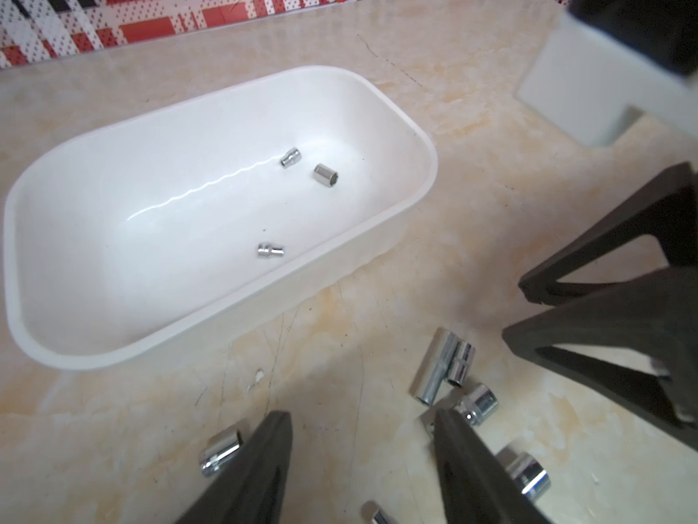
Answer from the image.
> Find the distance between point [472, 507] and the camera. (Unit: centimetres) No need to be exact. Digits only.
7
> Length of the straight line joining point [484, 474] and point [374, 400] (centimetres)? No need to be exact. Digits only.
12
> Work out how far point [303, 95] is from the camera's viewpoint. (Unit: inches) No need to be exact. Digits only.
10
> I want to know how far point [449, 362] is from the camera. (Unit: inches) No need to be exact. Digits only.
7
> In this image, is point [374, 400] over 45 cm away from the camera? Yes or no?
no
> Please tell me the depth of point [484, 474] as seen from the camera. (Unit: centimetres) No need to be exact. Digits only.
7
